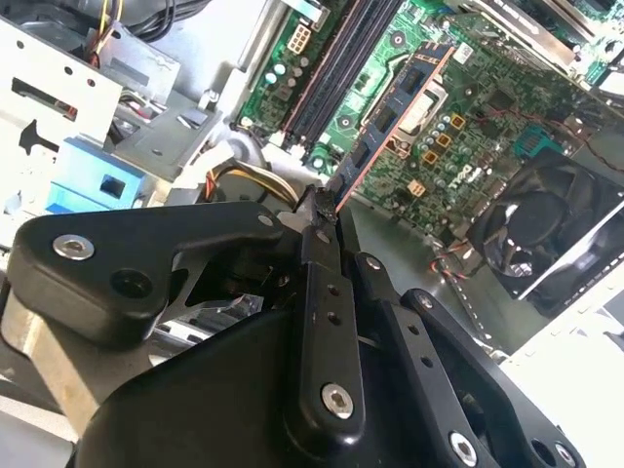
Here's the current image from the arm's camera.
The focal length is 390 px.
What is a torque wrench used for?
It is used to tighten a bolt or nut to a specific torque.
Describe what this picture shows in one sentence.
A black robotic gripper reaches into an open computer case containing a green circuit board, a black fan, coloured wires and a blue plastic part.
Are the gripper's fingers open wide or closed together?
The gripper's fingers are closed together at the tips.
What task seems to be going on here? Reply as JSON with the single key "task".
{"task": "handling a memory module inside an open computer"}
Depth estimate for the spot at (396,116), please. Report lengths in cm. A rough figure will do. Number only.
14
